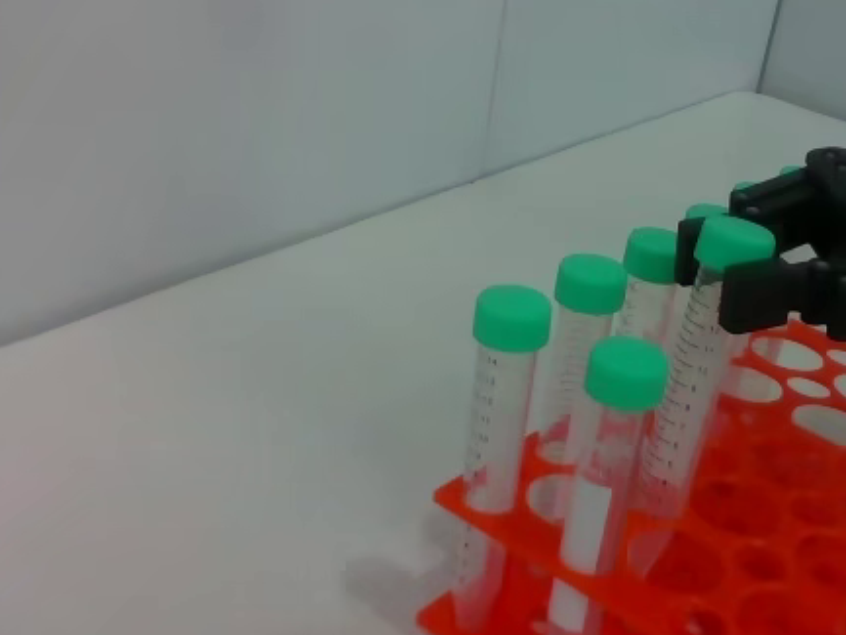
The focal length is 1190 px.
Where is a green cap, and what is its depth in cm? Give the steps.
Location: (510, 313)
Opposite edges: (475, 319), (549, 319)
Apparent size = 549 - 475 = 74 px
Real size: about 1.9 cm
Distance = focal length * real size / apparent size = 1190 * 1.9 / 74 = 30.6 cm
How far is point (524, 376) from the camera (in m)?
0.31
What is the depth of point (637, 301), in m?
0.36
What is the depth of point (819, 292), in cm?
33.0
